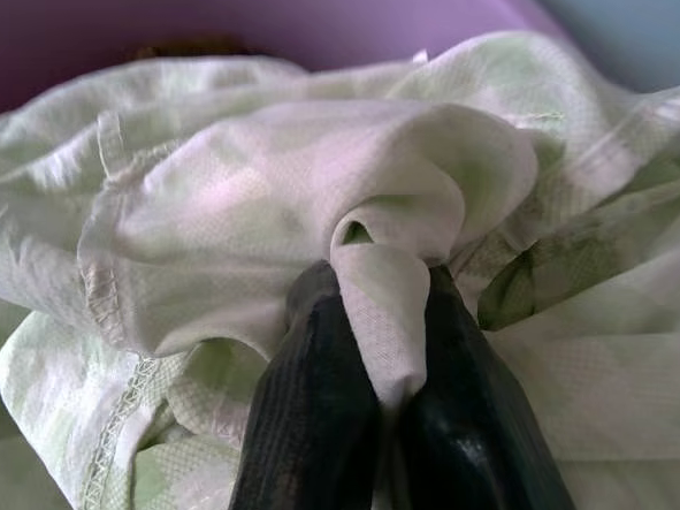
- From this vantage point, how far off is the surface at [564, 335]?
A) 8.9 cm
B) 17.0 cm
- A
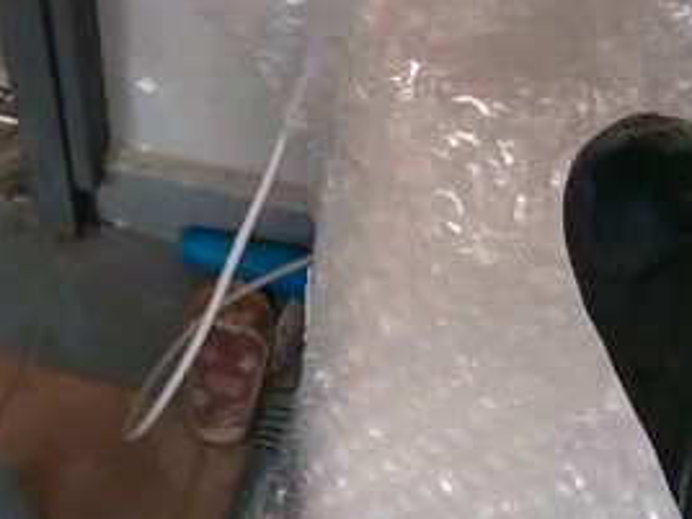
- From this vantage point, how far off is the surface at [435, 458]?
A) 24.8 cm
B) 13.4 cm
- A
